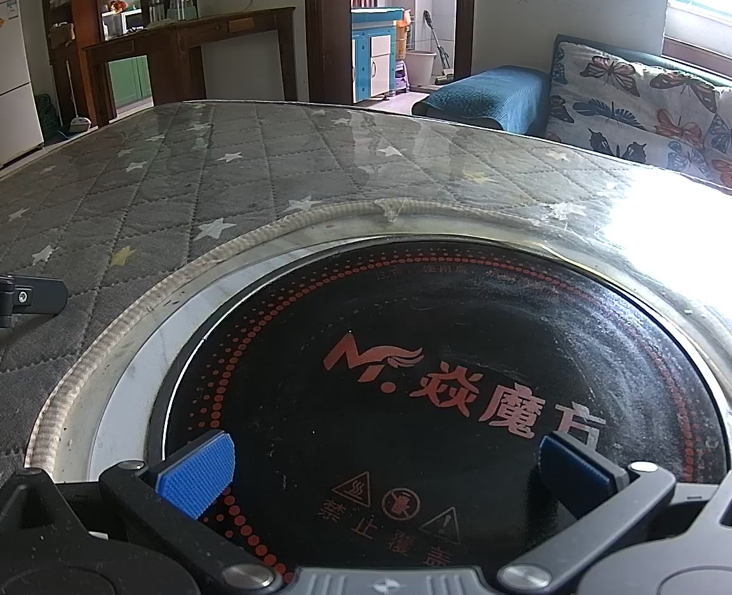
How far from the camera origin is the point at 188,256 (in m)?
0.250

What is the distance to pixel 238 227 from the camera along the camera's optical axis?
27.3 centimetres

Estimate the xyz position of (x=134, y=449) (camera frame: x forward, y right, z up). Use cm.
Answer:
(15.0, -8.5, -5.4)

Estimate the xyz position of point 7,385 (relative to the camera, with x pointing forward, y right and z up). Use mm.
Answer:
(169, -168, -38)

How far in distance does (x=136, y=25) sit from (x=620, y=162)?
15.574 ft

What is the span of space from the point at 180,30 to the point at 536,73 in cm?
134.8

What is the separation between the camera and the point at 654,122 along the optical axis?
124.0cm

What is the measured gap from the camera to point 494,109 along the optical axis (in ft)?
3.456

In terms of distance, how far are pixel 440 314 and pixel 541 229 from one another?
0.105 m

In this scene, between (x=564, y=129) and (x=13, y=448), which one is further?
(x=564, y=129)

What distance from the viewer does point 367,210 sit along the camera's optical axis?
0.940ft

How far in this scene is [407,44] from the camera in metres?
3.494

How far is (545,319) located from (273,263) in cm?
14.0

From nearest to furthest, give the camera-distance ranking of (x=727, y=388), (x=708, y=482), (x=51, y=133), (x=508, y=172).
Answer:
1. (x=708, y=482)
2. (x=727, y=388)
3. (x=508, y=172)
4. (x=51, y=133)

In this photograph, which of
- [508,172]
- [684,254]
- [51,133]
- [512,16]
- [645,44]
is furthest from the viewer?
[51,133]

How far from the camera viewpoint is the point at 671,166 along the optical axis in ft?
4.012

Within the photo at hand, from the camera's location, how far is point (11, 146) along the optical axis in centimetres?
294.8

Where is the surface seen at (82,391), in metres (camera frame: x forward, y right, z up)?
(0.171, -0.121, -0.038)

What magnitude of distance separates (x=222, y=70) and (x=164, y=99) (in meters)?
0.760

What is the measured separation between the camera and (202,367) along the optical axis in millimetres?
185

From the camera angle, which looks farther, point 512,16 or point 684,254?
point 512,16

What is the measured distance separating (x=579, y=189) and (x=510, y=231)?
0.101 metres

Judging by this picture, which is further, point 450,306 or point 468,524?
point 450,306
